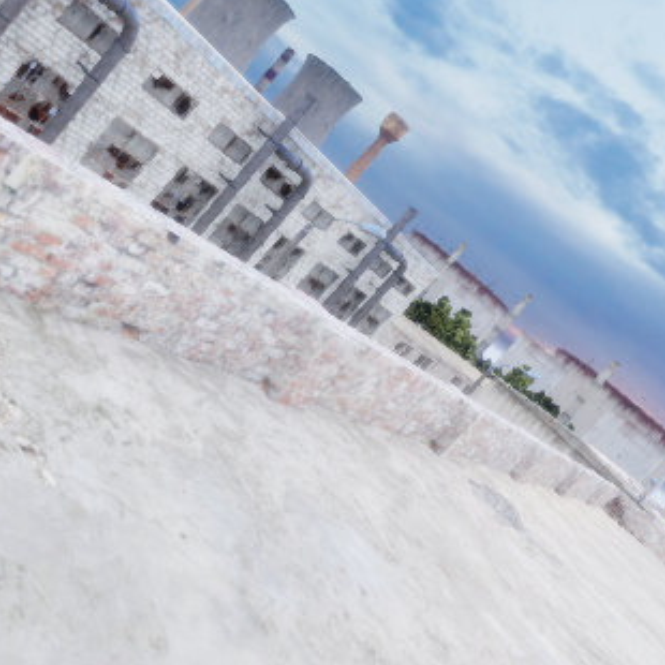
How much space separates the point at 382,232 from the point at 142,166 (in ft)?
39.3

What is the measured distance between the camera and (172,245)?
426 cm

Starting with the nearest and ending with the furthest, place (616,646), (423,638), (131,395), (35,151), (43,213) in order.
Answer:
(35,151) → (43,213) → (131,395) → (423,638) → (616,646)

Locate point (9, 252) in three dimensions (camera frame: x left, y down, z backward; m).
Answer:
(1.76, -0.44, -3.49)

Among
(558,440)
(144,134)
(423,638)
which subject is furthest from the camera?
(558,440)

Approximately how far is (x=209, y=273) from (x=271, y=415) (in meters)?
1.52

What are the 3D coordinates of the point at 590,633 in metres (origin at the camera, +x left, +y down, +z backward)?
(-2.59, 3.03, -8.28)

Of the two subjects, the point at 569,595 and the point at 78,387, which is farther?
the point at 569,595

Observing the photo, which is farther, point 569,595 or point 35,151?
point 569,595

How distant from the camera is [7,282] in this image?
142 inches

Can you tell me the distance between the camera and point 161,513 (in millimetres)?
3273

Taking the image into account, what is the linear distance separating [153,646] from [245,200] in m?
32.1

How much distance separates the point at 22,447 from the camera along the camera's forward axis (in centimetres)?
278

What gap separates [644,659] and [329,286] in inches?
1392

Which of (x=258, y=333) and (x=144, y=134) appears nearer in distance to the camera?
(x=258, y=333)

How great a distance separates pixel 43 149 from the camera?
3.38 metres

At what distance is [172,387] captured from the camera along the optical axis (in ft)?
14.9

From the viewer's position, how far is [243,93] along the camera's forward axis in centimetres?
2833

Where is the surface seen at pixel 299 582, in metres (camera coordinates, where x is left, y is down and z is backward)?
(0.21, 1.26, -3.85)

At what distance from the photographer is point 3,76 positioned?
21.3 m

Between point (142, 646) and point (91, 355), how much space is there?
1.87 m

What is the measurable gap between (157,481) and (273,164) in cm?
3098

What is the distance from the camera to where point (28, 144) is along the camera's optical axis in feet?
10.6
